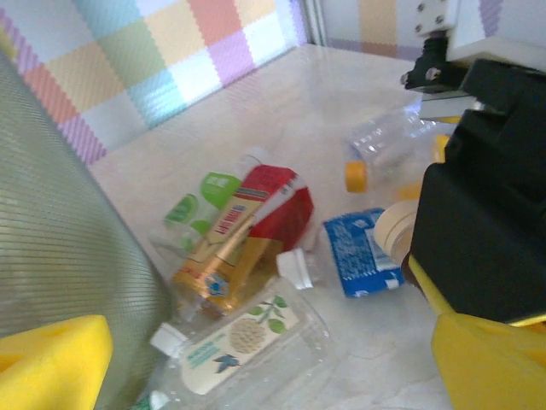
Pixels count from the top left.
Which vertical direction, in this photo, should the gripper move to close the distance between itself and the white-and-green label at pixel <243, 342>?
Down.
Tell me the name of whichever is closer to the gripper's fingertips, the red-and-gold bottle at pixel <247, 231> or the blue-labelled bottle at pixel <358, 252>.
The blue-labelled bottle.
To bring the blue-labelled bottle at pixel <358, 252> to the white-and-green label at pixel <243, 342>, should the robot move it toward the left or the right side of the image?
Left.
